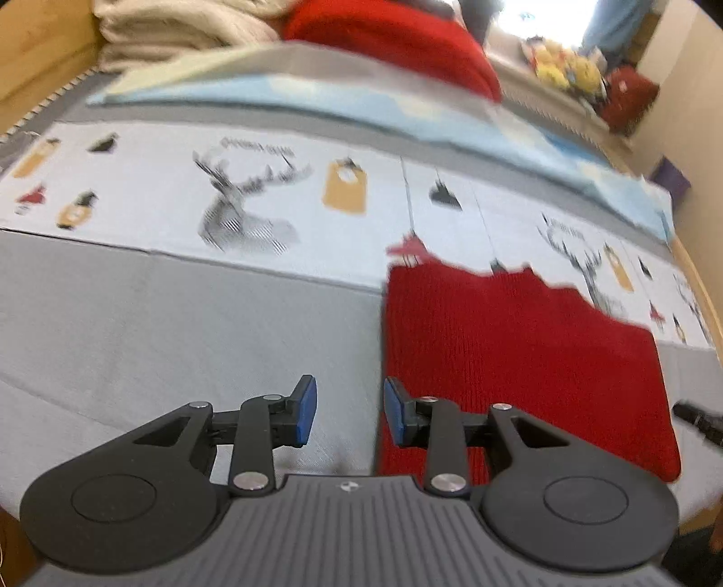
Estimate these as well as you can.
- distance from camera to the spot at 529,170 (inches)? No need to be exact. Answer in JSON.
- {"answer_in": 27}
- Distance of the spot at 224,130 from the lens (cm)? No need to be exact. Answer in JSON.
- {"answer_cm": 52}
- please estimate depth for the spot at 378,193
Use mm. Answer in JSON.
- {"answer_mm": 495}
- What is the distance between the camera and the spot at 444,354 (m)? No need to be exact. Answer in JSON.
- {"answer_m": 0.33}
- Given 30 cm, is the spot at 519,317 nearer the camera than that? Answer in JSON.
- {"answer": false}
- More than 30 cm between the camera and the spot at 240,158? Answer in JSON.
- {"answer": true}
